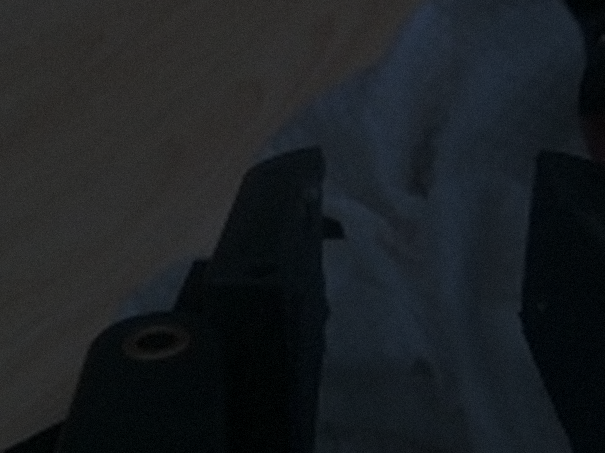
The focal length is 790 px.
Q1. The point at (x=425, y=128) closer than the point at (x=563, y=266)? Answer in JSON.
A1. {"estimate": false}

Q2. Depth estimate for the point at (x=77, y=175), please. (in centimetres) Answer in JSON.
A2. {"estimate_cm": 27.1}

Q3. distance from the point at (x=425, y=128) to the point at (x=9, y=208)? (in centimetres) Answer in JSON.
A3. {"estimate_cm": 18.0}

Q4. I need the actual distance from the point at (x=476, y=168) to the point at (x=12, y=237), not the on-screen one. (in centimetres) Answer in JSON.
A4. {"estimate_cm": 17.8}

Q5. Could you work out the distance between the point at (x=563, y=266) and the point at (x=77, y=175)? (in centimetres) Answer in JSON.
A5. {"estimate_cm": 21.1}

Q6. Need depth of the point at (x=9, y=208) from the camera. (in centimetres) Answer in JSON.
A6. {"estimate_cm": 26.1}

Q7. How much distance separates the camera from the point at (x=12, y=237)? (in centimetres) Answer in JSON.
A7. {"estimate_cm": 25.4}

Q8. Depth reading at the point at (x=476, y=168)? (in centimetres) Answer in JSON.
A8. {"estimate_cm": 12.1}

